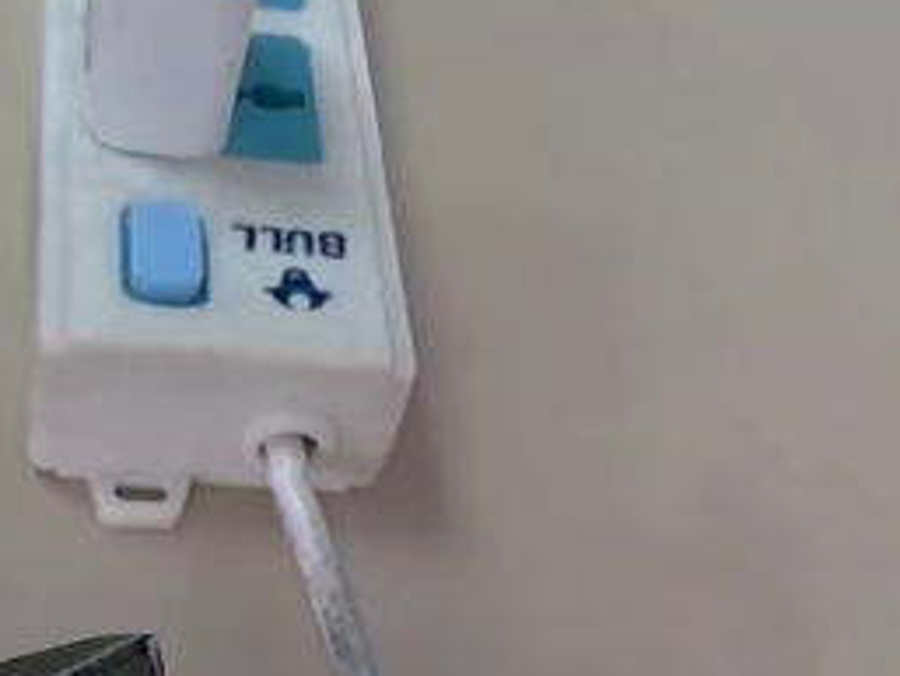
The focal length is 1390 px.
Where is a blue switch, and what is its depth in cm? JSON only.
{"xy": [162, 229], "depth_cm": 21.1}
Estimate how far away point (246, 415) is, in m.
0.219
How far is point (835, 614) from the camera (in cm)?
27.9
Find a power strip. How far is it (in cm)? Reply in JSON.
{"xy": [218, 295], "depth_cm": 21.2}
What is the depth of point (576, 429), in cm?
28.1
